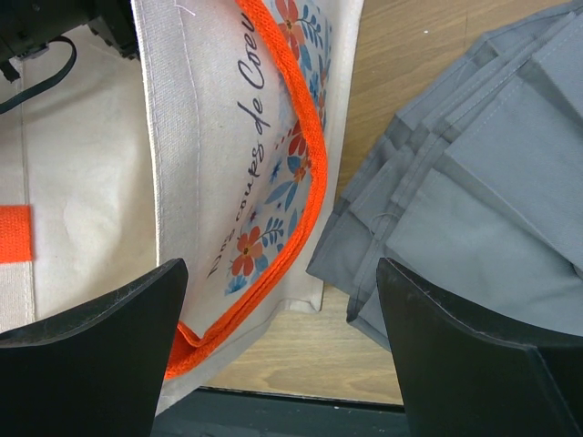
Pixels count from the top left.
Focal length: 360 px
point x=115, y=132 distance to camera (centimeters): 28.3
depth reading for point x=49, y=195 (centimeters): 25.6
point x=507, y=382 distance from viewpoint (centimeters): 6.0
depth difference (point x=35, y=255 farther than point x=269, y=34) (centimeters): 4.7
point x=461, y=253 or point x=243, y=221 farther away: point x=461, y=253
